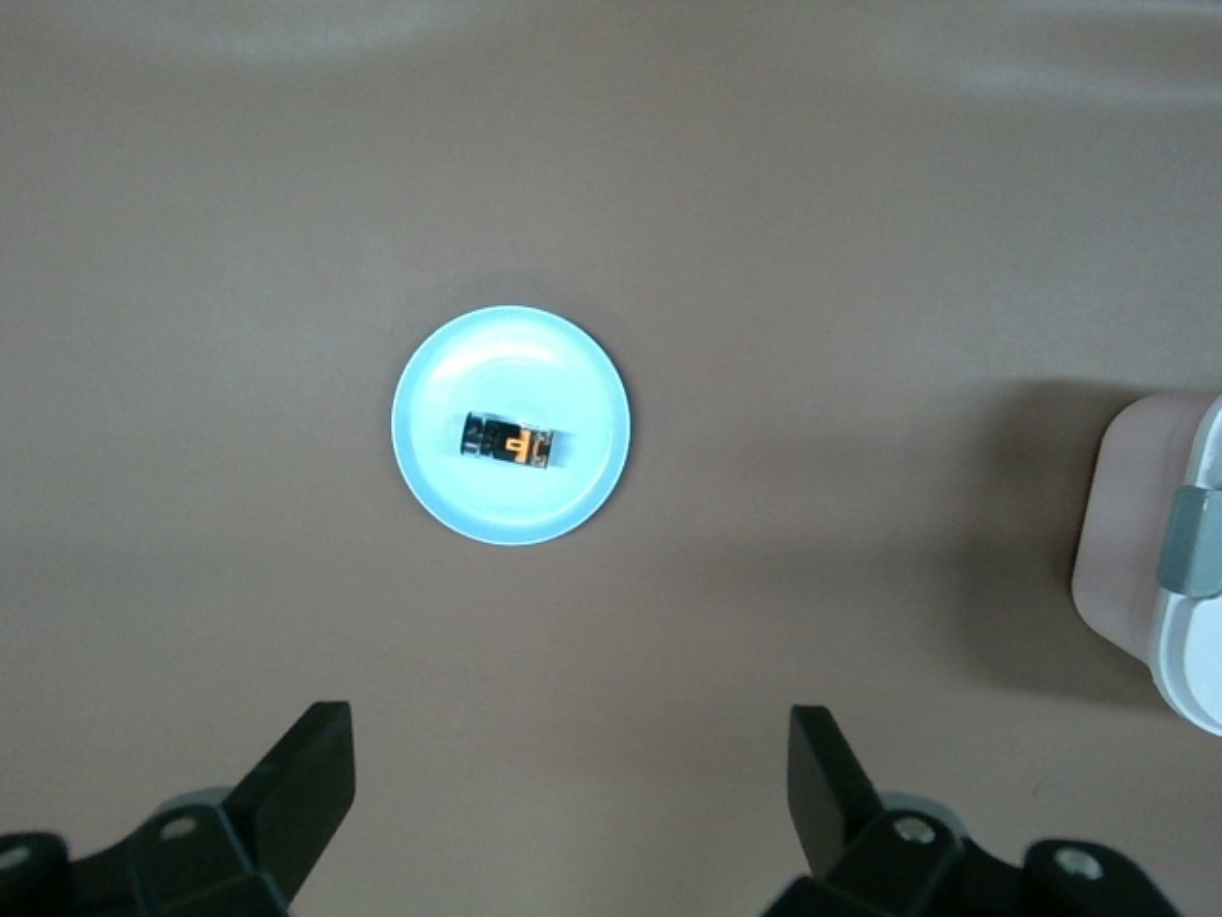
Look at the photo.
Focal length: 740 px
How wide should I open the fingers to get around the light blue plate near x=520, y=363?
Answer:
Approximately 185 mm.
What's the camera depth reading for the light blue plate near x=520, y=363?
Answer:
Approximately 580 mm.
